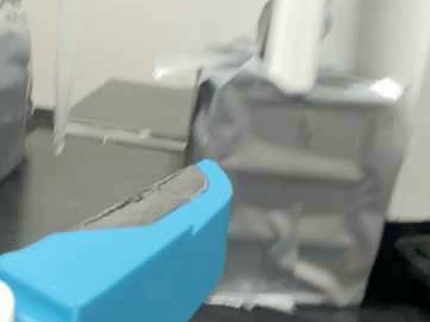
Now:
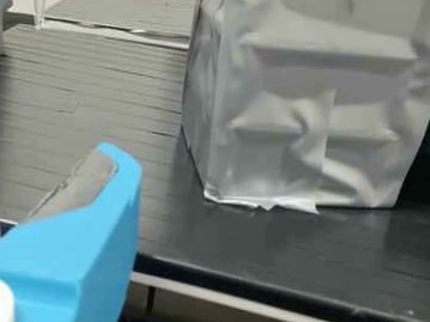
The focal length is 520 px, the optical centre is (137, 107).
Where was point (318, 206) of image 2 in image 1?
[296, 305]
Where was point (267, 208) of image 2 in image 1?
[249, 309]
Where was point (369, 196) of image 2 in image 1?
[337, 296]
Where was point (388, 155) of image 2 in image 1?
[350, 259]
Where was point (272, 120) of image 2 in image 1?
[250, 229]
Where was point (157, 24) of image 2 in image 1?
[161, 124]
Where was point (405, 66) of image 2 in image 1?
[355, 185]
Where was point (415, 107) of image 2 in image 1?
[367, 218]
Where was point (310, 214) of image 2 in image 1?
[284, 314]
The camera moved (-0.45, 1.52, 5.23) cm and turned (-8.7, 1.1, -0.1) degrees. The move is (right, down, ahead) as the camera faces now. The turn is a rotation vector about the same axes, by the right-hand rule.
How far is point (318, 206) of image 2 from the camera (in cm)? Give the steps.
In image 1: (296, 305)
Lens distortion: small
With the camera's turn undone = (296, 305) rotated by (8.7, -1.1, 0.1) degrees = (278, 218)
Shift in x = 278 − 318 = -40 px
Pixels from centre = 278 − 137 = 141 px
Depth = (focal length × move right − pixels from centre × move ahead) / shift = (520 × (-0.45) − 141 × 5.23) / (-40) = (-234 − 737.43) / (-40) = -971.43 / (-40) = 24.3 cm
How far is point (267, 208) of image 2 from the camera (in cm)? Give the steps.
In image 1: (249, 309)
Lens distortion: small
With the camera's turn undone = (249, 309) rotated by (8.7, -1.1, 0.1) degrees = (234, 222)
Shift in x = 234 − 267 = -33 px
Pixels from centre = 234 − 137 = 97 px
Depth = (focal length × move right − pixels from centre × move ahead) / shift = (520 × (-0.45) − 97 × 5.23) / (-33) = (-234 − 507.31) / (-33) = -741.31 / (-33) = 22.5 cm
